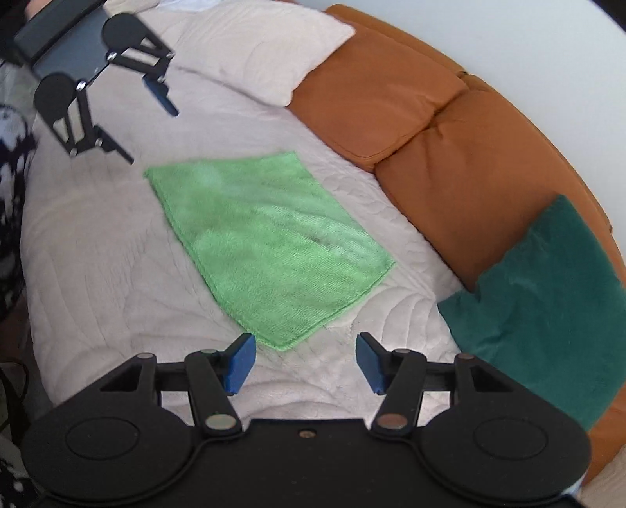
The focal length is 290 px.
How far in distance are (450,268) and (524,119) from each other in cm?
40.8

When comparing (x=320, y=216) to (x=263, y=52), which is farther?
(x=263, y=52)

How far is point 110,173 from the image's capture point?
246 mm

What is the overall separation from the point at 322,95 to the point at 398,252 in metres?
0.416

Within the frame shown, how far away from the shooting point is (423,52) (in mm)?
628

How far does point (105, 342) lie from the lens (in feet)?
0.525

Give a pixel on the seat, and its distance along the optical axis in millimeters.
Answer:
[411, 117], 563 millimeters

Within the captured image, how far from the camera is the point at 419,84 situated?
1.831ft

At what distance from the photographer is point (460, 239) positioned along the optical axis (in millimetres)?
486

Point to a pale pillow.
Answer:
(258, 42)

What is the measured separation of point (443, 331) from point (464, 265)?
0.586ft

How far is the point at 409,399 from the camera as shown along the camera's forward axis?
0.063 metres

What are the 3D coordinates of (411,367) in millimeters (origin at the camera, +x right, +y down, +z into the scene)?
(32, 30, 83)

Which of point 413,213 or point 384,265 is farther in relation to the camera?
point 413,213

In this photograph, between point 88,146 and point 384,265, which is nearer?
point 88,146

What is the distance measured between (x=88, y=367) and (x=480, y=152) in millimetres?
680

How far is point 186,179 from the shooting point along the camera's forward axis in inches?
11.49

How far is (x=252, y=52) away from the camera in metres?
0.480

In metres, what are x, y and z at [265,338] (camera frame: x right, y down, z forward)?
(-0.034, 0.054, 0.223)
